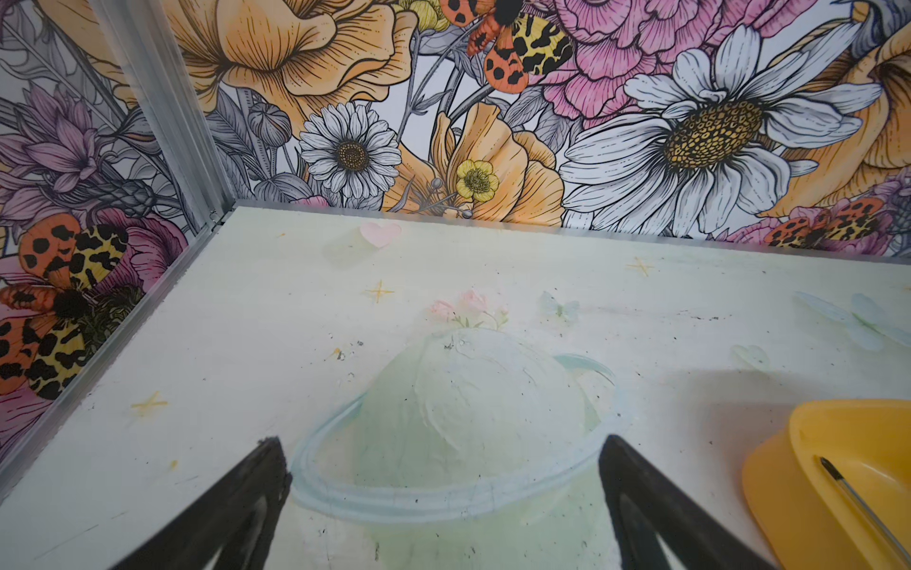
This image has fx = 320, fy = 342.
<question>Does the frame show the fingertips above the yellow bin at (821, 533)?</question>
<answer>Yes</answer>
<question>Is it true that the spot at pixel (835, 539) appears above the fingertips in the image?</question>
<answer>No</answer>
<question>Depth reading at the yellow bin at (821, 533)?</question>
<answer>17.6 cm</answer>
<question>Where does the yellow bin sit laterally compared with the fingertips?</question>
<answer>Right: 20.6 cm</answer>
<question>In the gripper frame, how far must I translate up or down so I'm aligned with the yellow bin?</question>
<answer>Down: 11.0 cm</answer>
